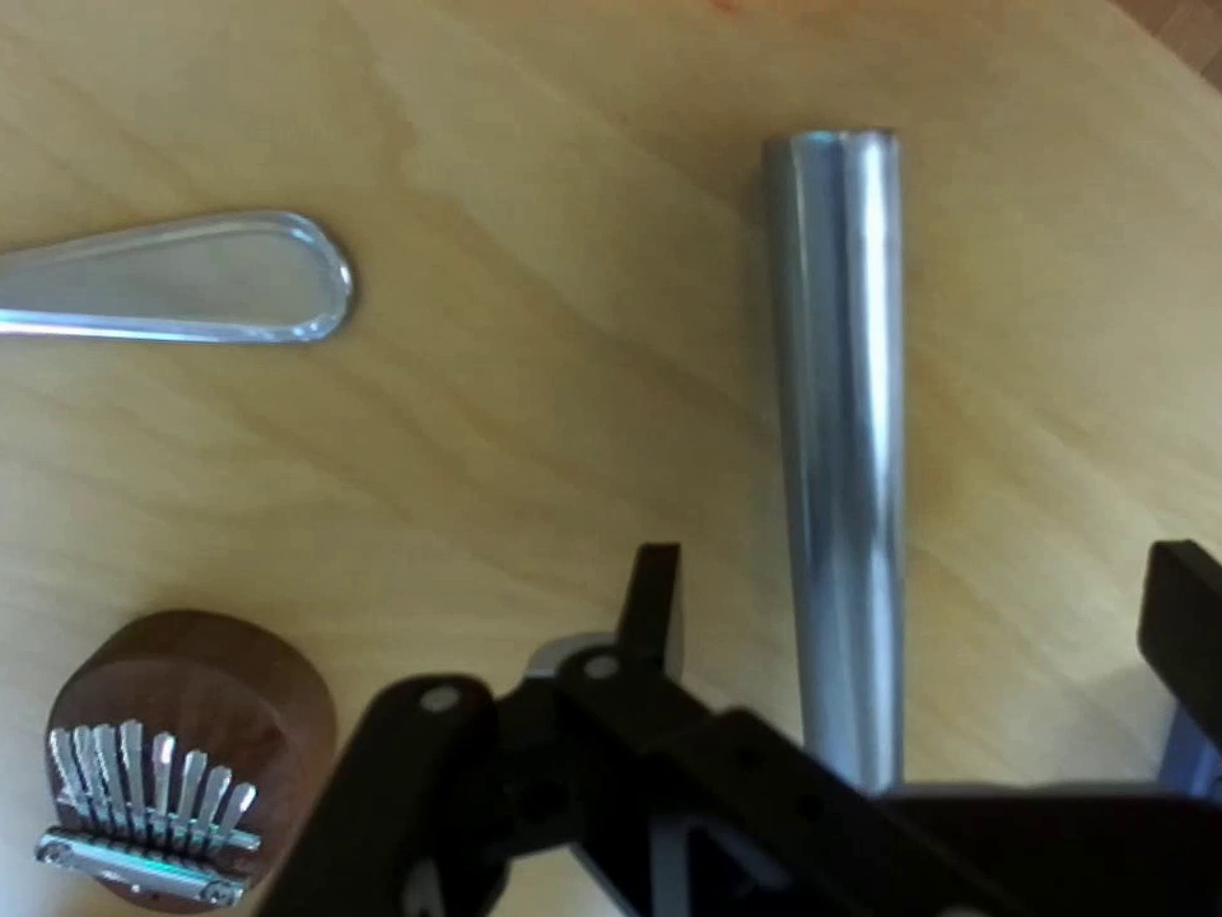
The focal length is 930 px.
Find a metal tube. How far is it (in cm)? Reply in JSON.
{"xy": [831, 167], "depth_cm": 14.9}
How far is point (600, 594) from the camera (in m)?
0.20
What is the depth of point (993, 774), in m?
0.22
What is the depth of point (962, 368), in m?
0.18
